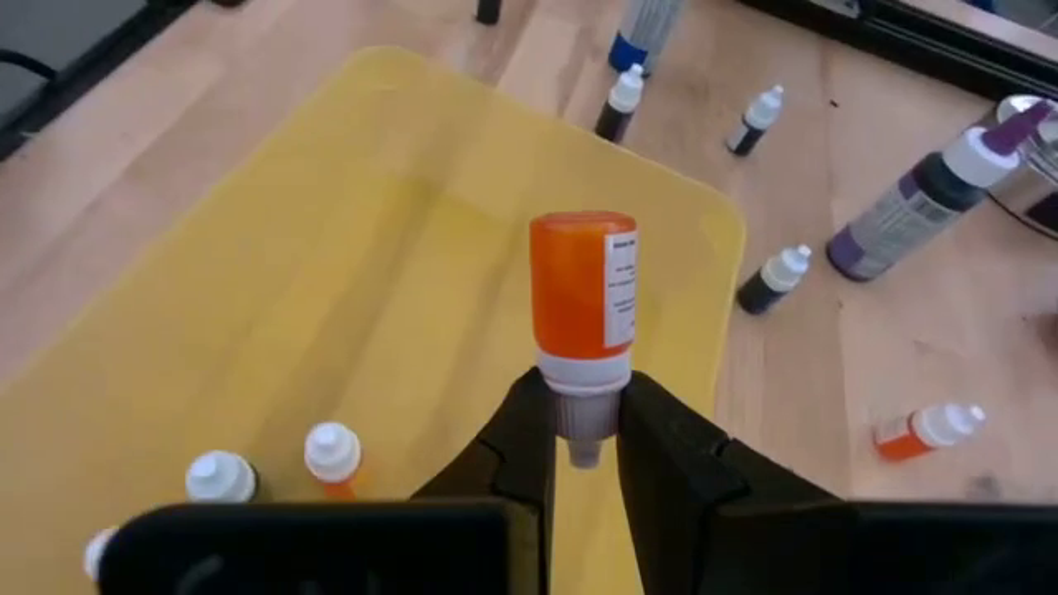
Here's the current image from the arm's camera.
Would you mind estimating how wide the white cap at (333, 443) is?
Approx. 1.8 cm
